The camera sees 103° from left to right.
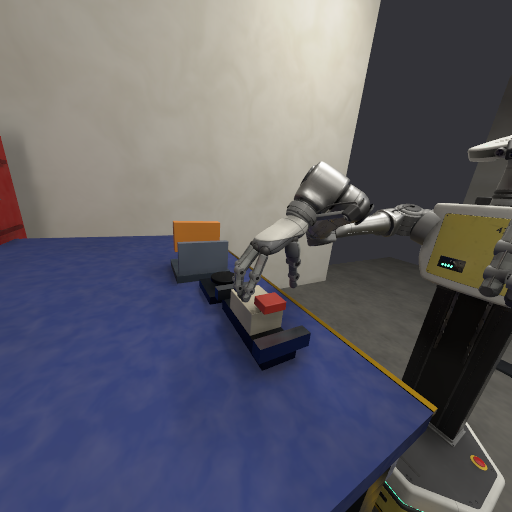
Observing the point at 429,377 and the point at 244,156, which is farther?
the point at 244,156

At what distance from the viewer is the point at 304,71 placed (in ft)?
6.618

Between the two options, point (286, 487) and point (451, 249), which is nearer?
point (286, 487)

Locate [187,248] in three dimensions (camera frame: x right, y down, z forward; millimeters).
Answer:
(-264, -29, 773)

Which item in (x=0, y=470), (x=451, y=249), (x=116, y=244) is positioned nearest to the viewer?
(x=0, y=470)

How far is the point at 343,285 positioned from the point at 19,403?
3.203 m

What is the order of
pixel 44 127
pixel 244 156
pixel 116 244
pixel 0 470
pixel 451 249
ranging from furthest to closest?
pixel 244 156, pixel 44 127, pixel 116 244, pixel 451 249, pixel 0 470

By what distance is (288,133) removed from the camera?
2.134m

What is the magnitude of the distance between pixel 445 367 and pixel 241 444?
1.017 meters

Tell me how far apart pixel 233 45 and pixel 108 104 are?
1124 mm

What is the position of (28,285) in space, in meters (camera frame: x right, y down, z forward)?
(-0.780, 0.101, 0.686)

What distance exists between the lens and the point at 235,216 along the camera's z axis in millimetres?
2130

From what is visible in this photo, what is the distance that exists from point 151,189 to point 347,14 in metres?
2.665

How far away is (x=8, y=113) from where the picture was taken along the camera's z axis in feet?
4.039

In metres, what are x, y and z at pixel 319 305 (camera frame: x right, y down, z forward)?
(0.761, 0.593, 2.400)

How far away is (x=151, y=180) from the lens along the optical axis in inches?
66.19

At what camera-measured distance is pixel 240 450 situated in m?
0.294

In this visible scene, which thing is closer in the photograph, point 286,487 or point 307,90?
point 286,487

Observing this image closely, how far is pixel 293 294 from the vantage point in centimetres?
261.8

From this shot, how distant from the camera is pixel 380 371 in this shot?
0.453 metres

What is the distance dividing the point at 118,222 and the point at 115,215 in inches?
2.32

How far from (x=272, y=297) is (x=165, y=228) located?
5.454 ft

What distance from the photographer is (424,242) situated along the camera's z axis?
0.749 metres
